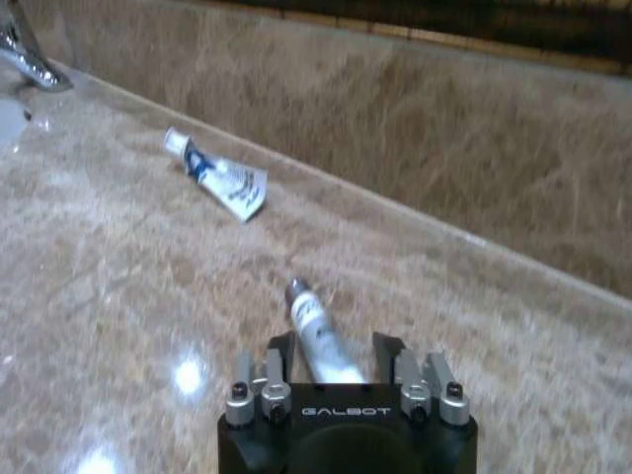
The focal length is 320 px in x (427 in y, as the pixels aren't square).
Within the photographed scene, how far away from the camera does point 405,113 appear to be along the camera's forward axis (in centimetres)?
31.0

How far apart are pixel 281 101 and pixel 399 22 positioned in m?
0.158

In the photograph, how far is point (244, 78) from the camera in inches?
16.27

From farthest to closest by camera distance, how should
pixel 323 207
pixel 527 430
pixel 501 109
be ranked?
pixel 323 207
pixel 501 109
pixel 527 430

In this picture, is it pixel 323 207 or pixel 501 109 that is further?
pixel 323 207

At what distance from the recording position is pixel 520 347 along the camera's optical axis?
229mm

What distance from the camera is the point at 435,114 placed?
0.964 feet

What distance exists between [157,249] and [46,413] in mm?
128

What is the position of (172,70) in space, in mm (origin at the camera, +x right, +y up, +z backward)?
(-225, 202, -492)

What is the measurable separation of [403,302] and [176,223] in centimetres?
23.1

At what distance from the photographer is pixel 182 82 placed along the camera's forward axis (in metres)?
0.488

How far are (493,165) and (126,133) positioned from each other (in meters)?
0.483

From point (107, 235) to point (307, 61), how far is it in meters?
0.247

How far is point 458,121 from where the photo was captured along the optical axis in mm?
285

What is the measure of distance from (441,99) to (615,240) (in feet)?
0.517

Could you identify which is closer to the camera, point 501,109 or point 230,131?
point 501,109

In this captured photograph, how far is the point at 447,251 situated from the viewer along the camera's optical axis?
298 millimetres

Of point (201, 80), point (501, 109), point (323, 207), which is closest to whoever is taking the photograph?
point (501, 109)

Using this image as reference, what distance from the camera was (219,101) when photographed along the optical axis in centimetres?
45.4

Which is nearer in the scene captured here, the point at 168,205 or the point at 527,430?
the point at 527,430

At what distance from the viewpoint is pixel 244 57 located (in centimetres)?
40.2

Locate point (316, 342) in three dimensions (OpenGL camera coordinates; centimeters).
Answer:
(-0.1, -4.8, -21.4)

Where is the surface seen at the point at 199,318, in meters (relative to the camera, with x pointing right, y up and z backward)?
(-0.092, -0.042, -0.249)
